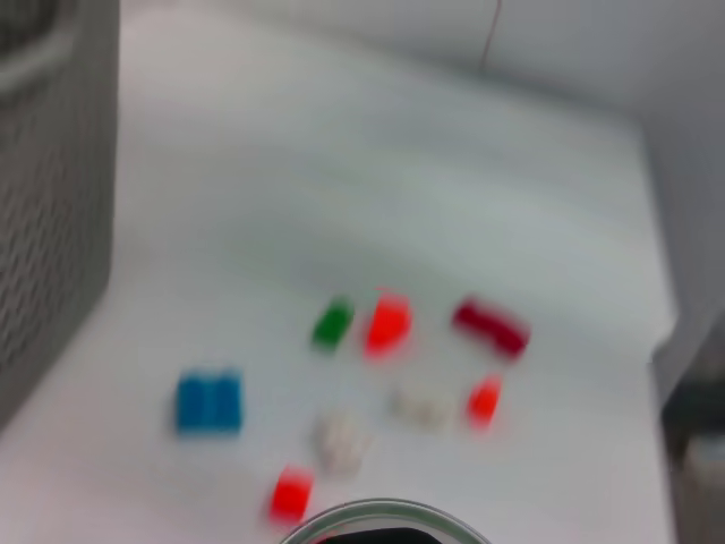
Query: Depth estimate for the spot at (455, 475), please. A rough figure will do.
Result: The camera is 14 in from the spot at (455, 475).
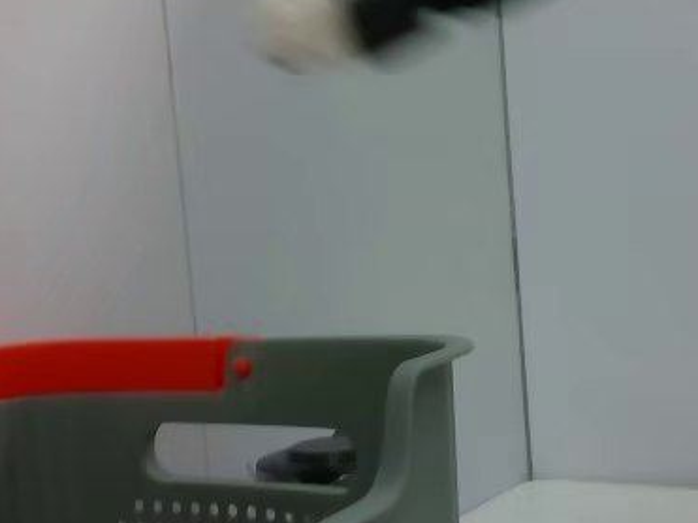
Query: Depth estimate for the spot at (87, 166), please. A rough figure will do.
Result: The camera is 23 in from the spot at (87, 166).
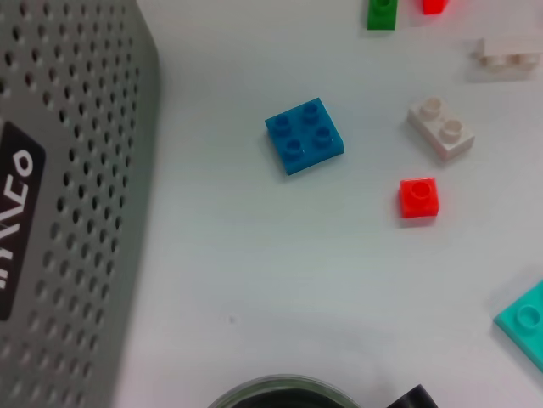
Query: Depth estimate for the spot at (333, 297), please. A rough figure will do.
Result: The camera is 9 in from the spot at (333, 297).
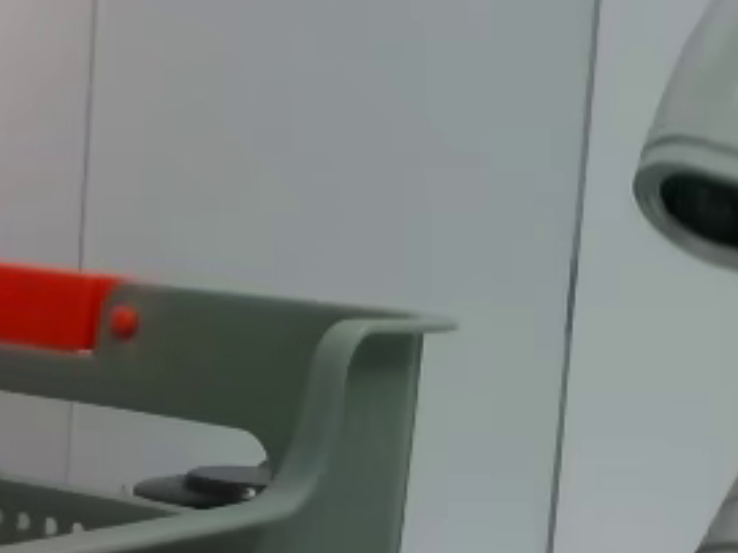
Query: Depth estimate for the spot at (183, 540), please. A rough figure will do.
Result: The camera is 12 in from the spot at (183, 540).
